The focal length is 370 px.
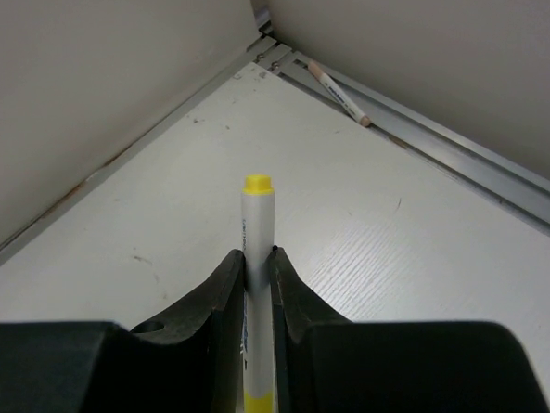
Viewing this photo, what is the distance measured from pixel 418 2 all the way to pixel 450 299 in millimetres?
258

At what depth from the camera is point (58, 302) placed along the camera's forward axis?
0.357m

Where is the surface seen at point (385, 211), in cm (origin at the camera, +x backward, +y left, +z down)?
(-33.9, -10.2, 0.4)

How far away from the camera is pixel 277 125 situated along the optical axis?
415 millimetres

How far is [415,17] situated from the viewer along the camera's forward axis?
33.7 centimetres

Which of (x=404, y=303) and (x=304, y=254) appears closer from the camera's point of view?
(x=404, y=303)

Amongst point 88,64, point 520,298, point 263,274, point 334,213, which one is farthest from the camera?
point 88,64

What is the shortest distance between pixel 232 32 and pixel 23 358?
51.3 cm

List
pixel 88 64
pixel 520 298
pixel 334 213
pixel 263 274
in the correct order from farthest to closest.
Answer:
pixel 88 64, pixel 334 213, pixel 520 298, pixel 263 274

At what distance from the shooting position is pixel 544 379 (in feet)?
0.832

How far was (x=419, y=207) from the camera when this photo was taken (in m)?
0.335

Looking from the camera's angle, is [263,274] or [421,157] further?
[421,157]

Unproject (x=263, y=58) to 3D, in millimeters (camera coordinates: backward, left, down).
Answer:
(-498, 15, -201)

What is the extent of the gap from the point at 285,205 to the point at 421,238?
12.9 cm

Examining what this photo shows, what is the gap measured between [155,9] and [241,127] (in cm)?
15.6

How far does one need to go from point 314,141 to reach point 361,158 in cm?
5.4

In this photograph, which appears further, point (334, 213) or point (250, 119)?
point (250, 119)

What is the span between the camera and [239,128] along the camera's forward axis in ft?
1.394

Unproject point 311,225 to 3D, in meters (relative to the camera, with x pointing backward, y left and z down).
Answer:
(-0.346, -0.034, 0.017)

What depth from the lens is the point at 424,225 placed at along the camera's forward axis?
12.78 inches

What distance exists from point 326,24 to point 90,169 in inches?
13.17

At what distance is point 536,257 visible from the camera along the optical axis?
0.294m

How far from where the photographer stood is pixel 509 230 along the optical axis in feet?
1.010
